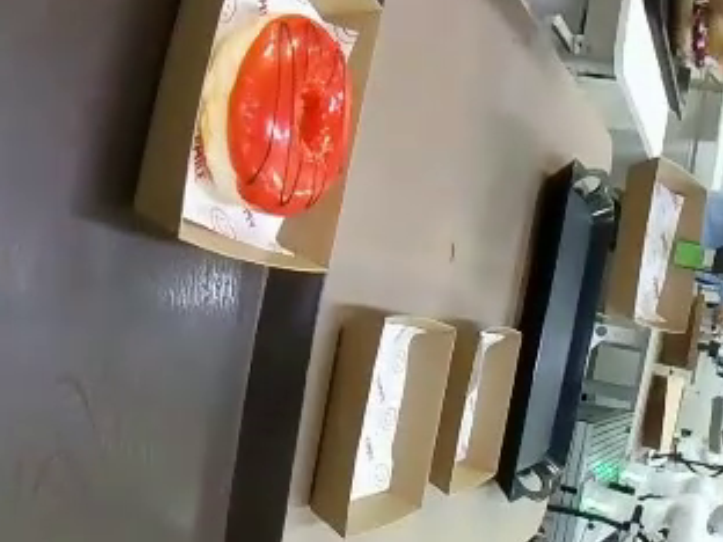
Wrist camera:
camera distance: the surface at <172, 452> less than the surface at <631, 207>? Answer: Yes
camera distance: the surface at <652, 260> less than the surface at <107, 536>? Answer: No
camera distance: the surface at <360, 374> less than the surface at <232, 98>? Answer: No
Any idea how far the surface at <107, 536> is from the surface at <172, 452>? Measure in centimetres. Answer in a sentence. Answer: As the crow flies, the surface at <107, 536> to the surface at <172, 452> is 5.5 centimeters.
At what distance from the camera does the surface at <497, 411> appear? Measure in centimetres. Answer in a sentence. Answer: The camera sees the surface at <497, 411> at a depth of 82.1 centimeters.
